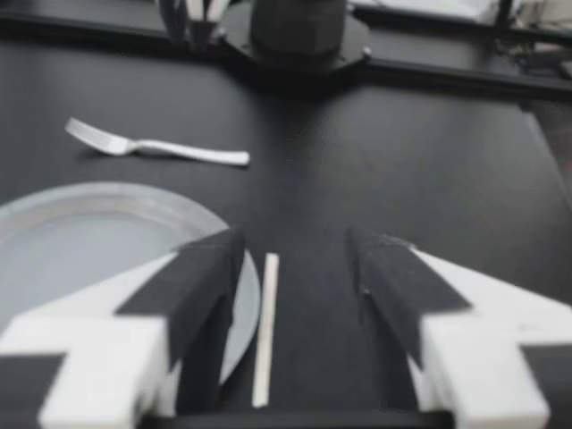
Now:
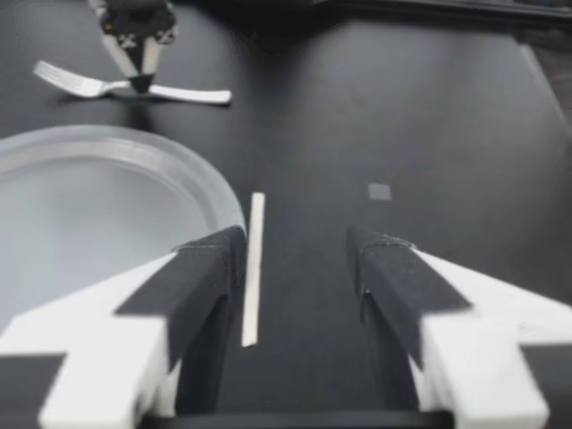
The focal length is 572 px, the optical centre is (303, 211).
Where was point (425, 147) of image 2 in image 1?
[432, 214]
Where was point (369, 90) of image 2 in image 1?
[380, 155]
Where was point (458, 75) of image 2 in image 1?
[466, 143]
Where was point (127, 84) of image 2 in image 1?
[152, 143]
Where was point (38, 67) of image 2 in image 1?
[70, 124]
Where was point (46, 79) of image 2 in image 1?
[76, 136]
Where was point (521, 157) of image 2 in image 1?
[523, 226]
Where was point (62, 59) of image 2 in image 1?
[92, 116]
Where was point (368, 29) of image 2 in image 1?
[381, 95]
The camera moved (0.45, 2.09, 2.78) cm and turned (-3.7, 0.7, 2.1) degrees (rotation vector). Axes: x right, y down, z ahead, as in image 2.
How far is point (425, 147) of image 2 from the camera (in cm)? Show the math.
Same point in image 1: (432, 214)
Lens distortion: small
Without the rotation = (432, 214) rotated by (3.7, -0.7, -2.1) degrees = (424, 172)
Shift in y = 172 - 147 = 25 px
Pixels from centre = 172 - 211 = -39 px
Depth = (focal length × move down - pixels from centre × move ahead) / shift = (572 × 2.09 - (-39) × 2.78) / 25 = (1195.48 - (-108.42)) / 25 = 1303.9 / 25 = 52.2 cm
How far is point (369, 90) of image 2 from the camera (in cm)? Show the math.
Same point in image 1: (380, 155)
Lens distortion: small
Without the rotation = (380, 155) rotated by (3.7, -0.7, -2.1) degrees = (371, 115)
Shift in y = 115 - 90 = 25 px
Pixels from centre = 115 - 211 = -96 px
Depth = (focal length × move down - pixels from centre × move ahead) / shift = (572 × 2.09 - (-96) × 2.78) / 25 = (1195.48 - (-266.88)) / 25 = 1462.36 / 25 = 58.5 cm
